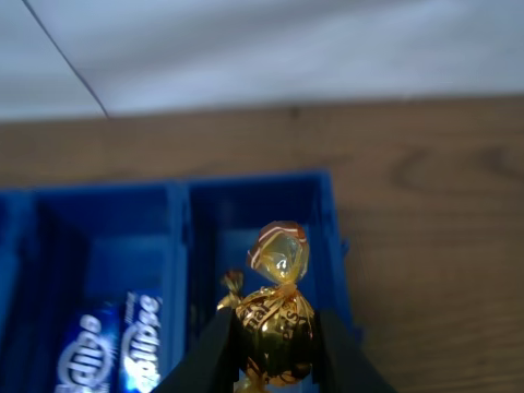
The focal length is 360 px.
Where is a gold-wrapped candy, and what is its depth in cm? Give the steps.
Position in the image: (274, 311)
Edge pixels: (236, 306), (311, 307)
Apparent size = √((311 - 236)² + (307 - 306)²) = 75 px
Actual size ≈ 1.9 cm
Distance = focal length × actual size / apparent size = 360 × 1.9 / 75 = 9.1 cm
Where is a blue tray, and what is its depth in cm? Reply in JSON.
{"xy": [50, 250], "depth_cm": 23.9}
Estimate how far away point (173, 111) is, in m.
0.36
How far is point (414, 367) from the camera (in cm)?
26.0
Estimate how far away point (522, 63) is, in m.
0.34
